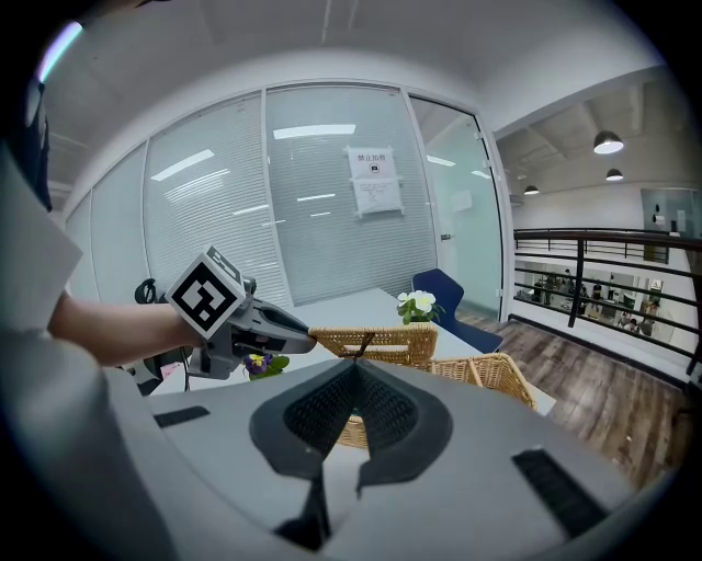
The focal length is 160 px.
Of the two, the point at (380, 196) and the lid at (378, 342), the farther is the point at (380, 196).
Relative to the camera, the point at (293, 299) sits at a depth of 101.7 centimeters.
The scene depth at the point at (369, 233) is 105.6 centimeters.
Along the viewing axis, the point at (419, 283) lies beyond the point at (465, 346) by 60.9 centimeters.
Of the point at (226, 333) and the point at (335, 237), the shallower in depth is the point at (226, 333).
